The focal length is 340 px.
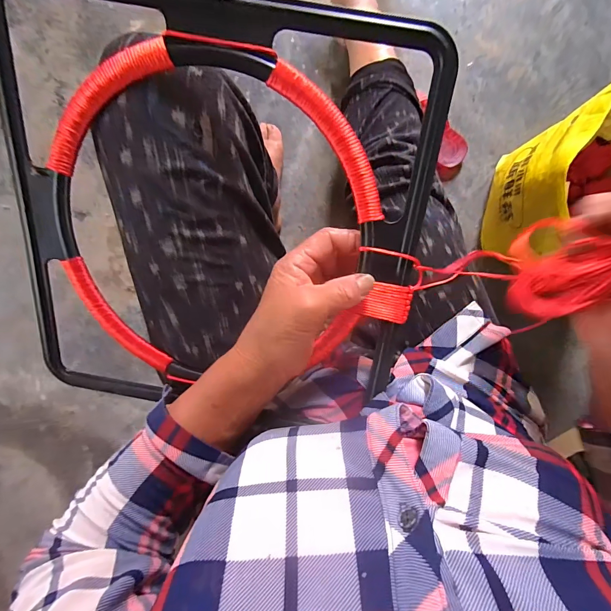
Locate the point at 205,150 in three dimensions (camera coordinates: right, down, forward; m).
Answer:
(-0.077, -0.120, 0.274)

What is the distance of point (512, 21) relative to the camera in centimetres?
67.1

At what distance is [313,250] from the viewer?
0.897 ft

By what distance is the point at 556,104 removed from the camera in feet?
2.227

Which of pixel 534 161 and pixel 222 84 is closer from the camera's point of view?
pixel 222 84

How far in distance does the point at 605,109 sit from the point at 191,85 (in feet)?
1.692

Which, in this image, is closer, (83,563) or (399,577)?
(399,577)

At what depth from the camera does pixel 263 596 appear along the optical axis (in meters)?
0.166

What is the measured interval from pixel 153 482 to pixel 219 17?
1.097ft

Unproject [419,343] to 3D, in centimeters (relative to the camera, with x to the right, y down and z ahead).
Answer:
(12.7, 4.2, 36.0)

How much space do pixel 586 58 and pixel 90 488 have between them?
3.406ft

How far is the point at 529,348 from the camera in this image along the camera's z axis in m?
0.701

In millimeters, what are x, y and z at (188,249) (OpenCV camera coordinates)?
(-95, -45, 285)

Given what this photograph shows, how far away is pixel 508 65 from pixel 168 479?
35.62 inches

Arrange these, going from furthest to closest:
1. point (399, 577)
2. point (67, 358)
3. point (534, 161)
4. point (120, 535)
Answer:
1. point (67, 358)
2. point (534, 161)
3. point (120, 535)
4. point (399, 577)

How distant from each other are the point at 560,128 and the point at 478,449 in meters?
0.532

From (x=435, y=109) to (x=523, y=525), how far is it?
11.00 inches

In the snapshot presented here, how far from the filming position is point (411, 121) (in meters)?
0.525

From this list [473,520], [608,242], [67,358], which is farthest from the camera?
[67,358]

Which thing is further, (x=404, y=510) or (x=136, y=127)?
(x=136, y=127)

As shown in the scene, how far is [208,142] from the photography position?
27.5 cm

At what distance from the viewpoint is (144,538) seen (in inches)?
10.46

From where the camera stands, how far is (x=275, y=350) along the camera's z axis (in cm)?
24.7
